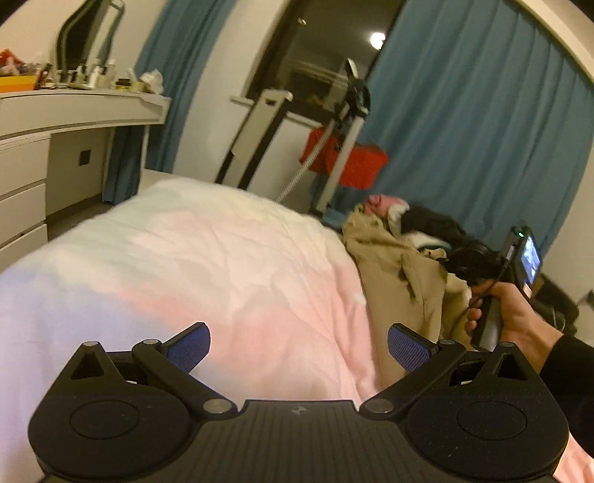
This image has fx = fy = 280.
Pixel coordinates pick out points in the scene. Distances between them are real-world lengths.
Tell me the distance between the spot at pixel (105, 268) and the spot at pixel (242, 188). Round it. ~88 cm
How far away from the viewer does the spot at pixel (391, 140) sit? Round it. Close to 137 cm.
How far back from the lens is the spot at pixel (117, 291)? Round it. 22 cm or so.
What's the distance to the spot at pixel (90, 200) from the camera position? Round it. About 136 cm.
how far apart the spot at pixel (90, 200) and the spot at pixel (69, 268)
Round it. The distance is about 165 cm.
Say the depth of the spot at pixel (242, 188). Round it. 106 cm.
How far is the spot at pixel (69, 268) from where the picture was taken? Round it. Estimated at 20 cm.
